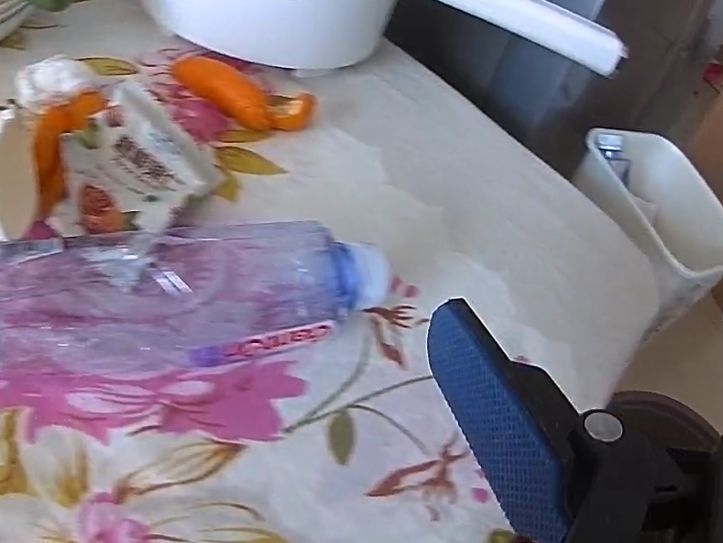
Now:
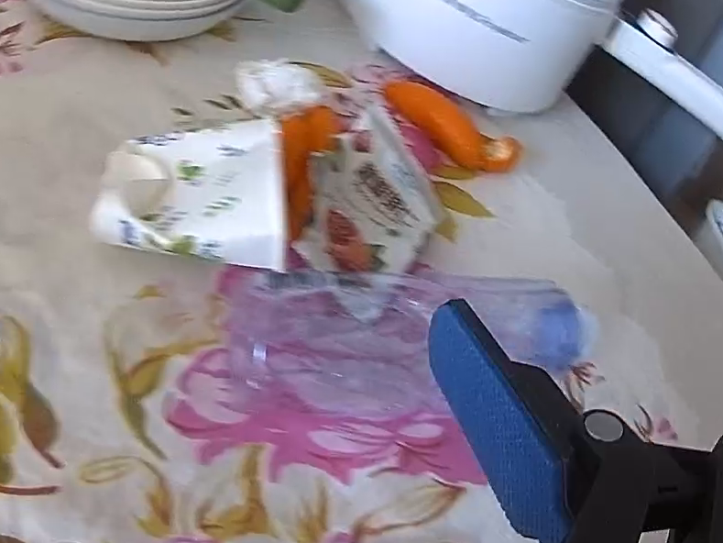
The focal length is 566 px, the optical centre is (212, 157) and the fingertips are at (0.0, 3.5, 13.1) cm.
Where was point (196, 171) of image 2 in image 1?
out of view
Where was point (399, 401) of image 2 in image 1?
[161, 360]
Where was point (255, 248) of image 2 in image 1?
out of view
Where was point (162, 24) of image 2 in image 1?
out of view
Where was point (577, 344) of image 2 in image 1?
[358, 284]
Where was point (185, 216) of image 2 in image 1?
out of view
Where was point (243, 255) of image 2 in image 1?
out of view
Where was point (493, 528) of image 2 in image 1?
[285, 486]
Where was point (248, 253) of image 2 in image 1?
out of view
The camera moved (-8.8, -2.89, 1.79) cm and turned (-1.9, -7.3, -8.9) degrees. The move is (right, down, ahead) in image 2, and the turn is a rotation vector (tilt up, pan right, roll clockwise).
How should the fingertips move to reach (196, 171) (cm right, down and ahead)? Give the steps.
In image 1: out of view, so can't triangulate
Depth ~ 25.4 cm
Right of the camera = (x - centre x) * depth / focal length = (196 - 212) * 25.4 / 566 = -0.7 cm
Down from the camera = (y - centre y) * depth / focal length = (171 - 157) * 25.4 / 566 = 0.6 cm
Offset = (right, down, depth) - fingertips = (-0.7, 0.6, 25.4) - (0.0, 3.5, 13.1) = (-0.7, -2.9, 12.3) cm
Would the fingertips close on that exact spot? no
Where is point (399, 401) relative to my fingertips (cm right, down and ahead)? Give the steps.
In image 1: (161, 360)
Lens distortion: too large to triangulate
Depth ~ 22.6 cm
Right of the camera ~ 8.3 cm
Down from the camera ~ 10.9 cm
Offset = (right, down, depth) - fingertips = (8.3, 10.9, 22.6) - (0.0, 3.5, 13.1) = (8.3, 7.4, 9.5) cm
Would the fingertips close on that exact spot? no
